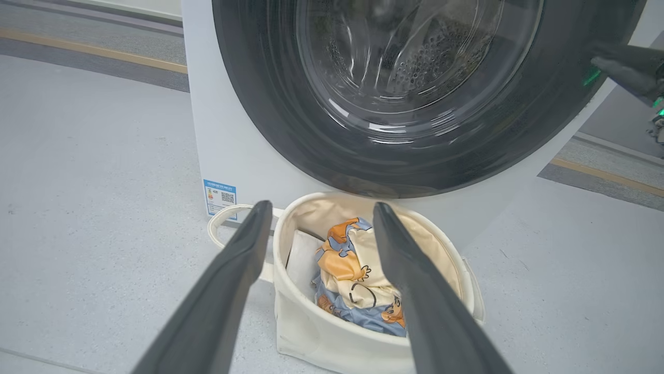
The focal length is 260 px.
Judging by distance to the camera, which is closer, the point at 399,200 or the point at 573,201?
the point at 399,200

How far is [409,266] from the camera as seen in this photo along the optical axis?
0.07m

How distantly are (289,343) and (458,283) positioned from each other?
0.938ft

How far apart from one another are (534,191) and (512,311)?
0.68 m

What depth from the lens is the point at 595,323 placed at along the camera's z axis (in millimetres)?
644

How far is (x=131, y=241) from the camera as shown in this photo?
54.6 centimetres

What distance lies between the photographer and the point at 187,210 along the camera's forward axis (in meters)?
0.64

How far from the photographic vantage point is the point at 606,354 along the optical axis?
0.59m

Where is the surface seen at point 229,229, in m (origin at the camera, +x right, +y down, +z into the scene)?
(-0.243, 0.108, 0.598)

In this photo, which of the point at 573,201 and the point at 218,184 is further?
the point at 573,201

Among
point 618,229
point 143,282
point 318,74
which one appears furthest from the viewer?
point 618,229

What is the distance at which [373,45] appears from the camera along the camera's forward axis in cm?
34.9

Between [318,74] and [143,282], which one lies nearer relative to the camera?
[318,74]

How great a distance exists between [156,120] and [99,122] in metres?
0.17

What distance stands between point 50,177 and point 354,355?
2.771 feet

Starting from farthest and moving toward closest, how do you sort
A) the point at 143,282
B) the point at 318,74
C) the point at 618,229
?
the point at 618,229
the point at 143,282
the point at 318,74

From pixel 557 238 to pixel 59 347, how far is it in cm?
132.9

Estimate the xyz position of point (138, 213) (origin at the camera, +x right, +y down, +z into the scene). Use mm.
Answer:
(-465, 72, 601)

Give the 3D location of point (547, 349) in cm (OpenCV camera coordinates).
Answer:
(49.1, 38.2, 56.5)

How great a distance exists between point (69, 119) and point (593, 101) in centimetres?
133.7

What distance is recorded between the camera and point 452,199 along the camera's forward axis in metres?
0.50

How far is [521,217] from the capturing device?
0.92 metres

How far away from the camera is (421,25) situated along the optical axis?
0.33 metres
